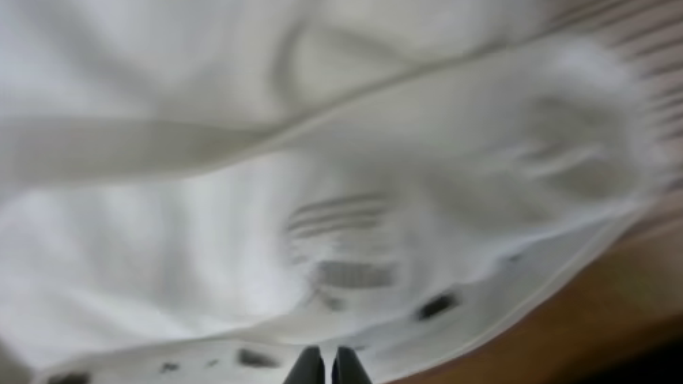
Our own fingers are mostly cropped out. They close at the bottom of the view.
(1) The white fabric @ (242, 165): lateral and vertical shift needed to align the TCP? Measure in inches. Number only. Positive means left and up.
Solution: (0.9, 1.3)
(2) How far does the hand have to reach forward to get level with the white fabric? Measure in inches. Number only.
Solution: 1.3
